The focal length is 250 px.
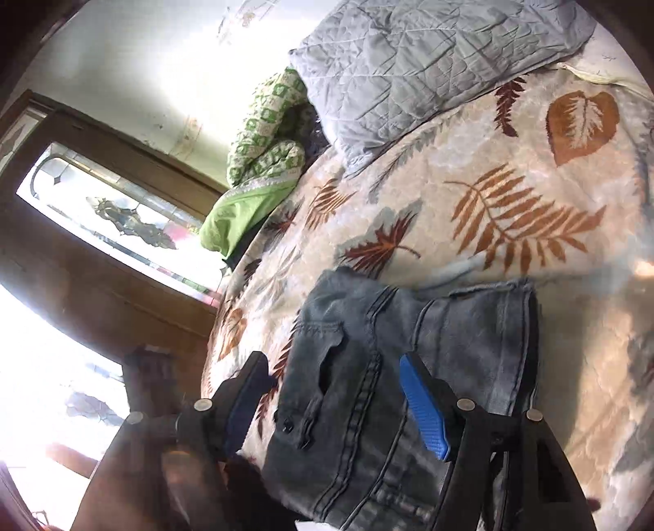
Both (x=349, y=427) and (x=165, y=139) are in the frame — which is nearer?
(x=349, y=427)

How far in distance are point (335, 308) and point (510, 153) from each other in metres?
0.26

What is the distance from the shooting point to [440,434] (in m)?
0.07

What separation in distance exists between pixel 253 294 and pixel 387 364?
460 mm

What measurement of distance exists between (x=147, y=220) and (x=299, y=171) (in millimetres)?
828

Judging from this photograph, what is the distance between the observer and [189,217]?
104.7cm

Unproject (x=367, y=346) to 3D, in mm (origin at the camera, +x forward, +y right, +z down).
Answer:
(191, 27, 45)

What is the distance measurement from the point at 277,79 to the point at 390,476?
0.78 meters

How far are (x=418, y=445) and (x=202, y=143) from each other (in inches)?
55.16

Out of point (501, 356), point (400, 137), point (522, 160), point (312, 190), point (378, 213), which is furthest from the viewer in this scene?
point (312, 190)

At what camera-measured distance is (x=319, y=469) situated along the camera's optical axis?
0.517ft

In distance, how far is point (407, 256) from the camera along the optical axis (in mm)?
264

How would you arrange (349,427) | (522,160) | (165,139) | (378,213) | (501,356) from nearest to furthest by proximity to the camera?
(501,356), (349,427), (522,160), (378,213), (165,139)

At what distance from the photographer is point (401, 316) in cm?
18.6

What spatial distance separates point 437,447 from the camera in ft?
0.21

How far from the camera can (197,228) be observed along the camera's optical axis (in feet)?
3.52

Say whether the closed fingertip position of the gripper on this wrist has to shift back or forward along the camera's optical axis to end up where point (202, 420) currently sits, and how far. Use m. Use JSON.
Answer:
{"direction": "back", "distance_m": 0.065}

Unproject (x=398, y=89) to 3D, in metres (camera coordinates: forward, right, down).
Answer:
(0.285, 0.101, -0.304)

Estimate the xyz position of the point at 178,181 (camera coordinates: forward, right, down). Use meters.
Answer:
(1.010, -0.769, -0.536)

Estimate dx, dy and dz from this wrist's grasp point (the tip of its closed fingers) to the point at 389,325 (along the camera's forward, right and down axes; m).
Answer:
(0.060, 0.043, -0.008)

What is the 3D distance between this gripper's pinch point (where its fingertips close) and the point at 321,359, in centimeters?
8.8

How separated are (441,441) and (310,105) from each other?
0.81 metres

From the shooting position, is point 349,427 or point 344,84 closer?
point 349,427

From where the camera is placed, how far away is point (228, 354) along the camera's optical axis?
0.53 metres

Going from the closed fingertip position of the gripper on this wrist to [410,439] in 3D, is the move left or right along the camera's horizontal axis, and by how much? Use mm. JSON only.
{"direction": "right", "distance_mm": 49}

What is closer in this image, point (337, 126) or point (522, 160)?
point (522, 160)

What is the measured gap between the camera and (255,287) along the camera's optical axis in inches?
22.78
